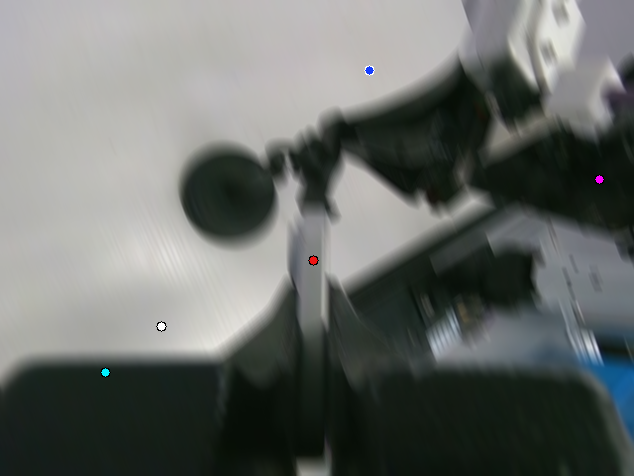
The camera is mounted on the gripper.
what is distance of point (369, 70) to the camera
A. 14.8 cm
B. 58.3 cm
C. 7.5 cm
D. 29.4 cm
B. 58.3 cm
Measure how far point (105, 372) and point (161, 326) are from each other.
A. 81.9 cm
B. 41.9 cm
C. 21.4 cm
B. 41.9 cm
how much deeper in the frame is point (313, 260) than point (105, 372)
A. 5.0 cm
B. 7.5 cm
B. 7.5 cm
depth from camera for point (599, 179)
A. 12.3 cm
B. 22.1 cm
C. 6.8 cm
B. 22.1 cm
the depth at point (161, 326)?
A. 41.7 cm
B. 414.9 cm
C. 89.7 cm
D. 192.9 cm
A. 41.7 cm
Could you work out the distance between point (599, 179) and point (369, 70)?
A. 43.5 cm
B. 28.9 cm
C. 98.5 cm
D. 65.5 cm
A. 43.5 cm
